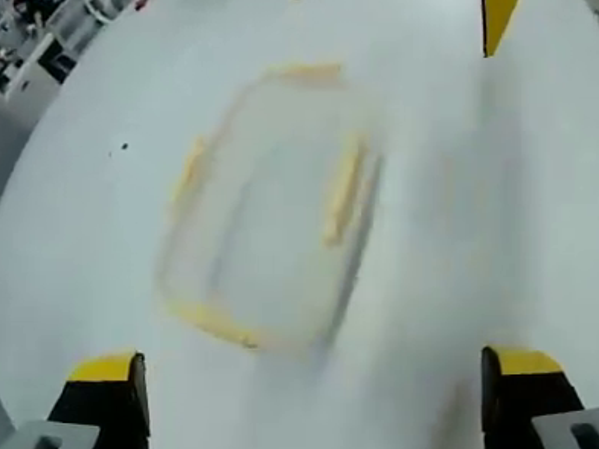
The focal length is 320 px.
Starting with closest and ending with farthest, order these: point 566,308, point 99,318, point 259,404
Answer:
point 566,308 < point 259,404 < point 99,318

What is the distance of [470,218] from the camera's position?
0.203 m

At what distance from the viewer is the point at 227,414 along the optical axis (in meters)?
0.208

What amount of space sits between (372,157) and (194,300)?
186mm

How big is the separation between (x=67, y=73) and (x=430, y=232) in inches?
121.47

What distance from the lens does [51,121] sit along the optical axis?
59.8 cm

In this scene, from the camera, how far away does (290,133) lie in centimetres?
28.6

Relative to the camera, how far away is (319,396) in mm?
194

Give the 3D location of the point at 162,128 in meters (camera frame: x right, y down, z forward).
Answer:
(-0.172, -0.117, 0.365)

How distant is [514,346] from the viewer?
161mm

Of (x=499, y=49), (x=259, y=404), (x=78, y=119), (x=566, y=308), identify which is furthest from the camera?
(x=78, y=119)

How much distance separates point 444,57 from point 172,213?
0.307 metres

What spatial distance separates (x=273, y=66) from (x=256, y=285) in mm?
245

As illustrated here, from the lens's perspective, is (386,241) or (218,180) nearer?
(386,241)

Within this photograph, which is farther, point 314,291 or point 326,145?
point 326,145

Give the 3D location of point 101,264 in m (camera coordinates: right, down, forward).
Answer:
(-0.224, 0.047, 0.316)

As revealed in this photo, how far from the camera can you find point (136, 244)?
30.4 cm

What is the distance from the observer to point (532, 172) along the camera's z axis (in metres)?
0.195

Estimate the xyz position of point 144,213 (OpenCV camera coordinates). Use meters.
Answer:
(-0.166, -0.010, 0.317)

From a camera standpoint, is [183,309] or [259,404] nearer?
[259,404]

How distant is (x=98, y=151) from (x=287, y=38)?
12.59 inches

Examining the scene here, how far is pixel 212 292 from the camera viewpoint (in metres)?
0.251

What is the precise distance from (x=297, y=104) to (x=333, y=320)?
0.202m
